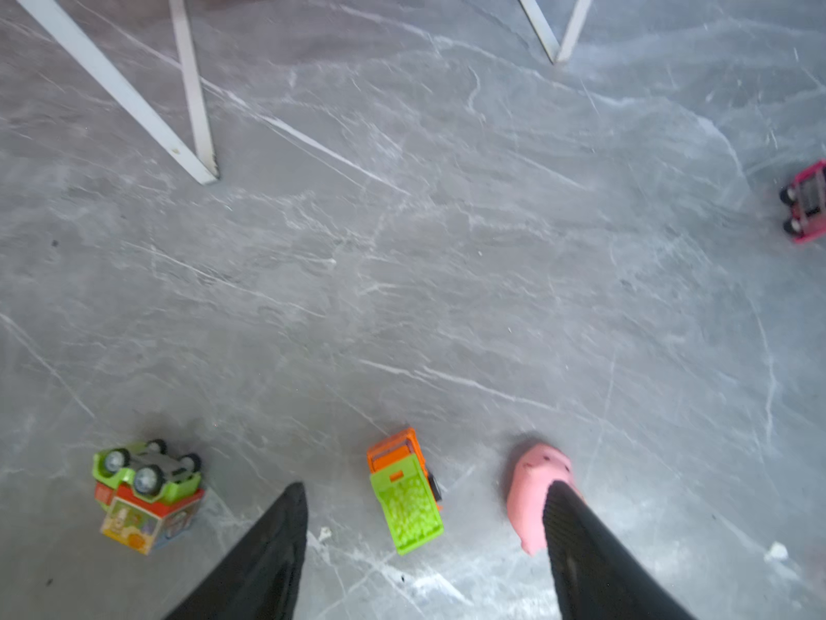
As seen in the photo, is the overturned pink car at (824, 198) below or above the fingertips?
above
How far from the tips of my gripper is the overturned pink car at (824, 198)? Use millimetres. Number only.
301
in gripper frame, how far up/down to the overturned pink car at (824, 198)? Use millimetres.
up: 45
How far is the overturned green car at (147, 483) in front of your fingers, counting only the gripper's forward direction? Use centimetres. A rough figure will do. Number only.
6
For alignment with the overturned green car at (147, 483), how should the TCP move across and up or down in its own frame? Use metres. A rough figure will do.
left: 0.14 and down: 0.07
